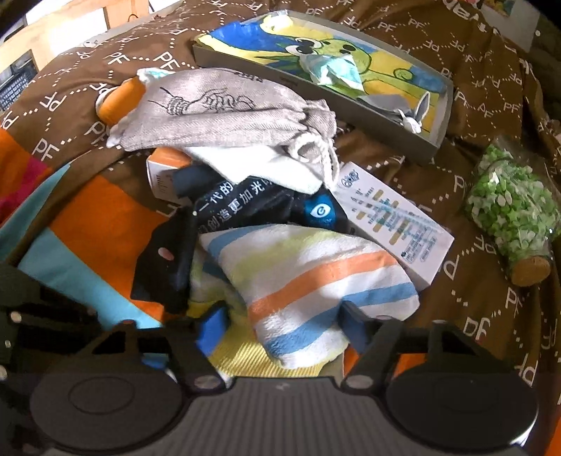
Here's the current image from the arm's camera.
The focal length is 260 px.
Please identify which of pixel (184, 361) and pixel (241, 363) is nearest the camera. Pixel (184, 361), I think.
Work out which of pixel (391, 144) and pixel (200, 368) is closer to the camera. Pixel (200, 368) is the nearer one.
Work out how far pixel (402, 278) is from the camera's viewpoint. It's about 14.1cm away.
distance pixel (173, 276) and pixel (391, 144) I'd say 24.3cm.
how far past pixel (173, 276) is pixel (402, 111), depth-wise Depth difference is 8.5cm.
How much is the distance from pixel (184, 361) to pixel (200, 368)? Approximately 0.6cm.
